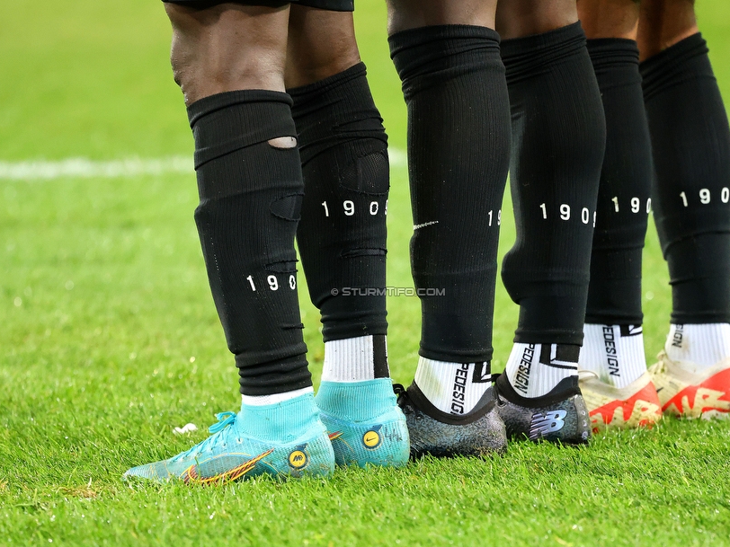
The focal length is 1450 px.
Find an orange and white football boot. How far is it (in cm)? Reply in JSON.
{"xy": [701, 389], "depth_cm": 184.9}
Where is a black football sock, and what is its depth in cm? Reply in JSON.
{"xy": [454, 206], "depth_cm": 156.7}
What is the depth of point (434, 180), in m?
1.575
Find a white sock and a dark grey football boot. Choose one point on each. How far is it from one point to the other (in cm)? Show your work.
White sock: at (453, 383), depth: about 158.1 cm
Dark grey football boot: at (451, 427), depth: about 159.0 cm
Offset in the image plane: about 4.8 cm
Depth offset = 159.0 - 158.1 = 0.9 cm
Total distance = sqrt(offset in the image plane^2 + depth offset^2) = sqrt(4.8^2 + 0.9^2) = 4.9 cm
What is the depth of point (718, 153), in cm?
191.0
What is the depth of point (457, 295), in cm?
156.9
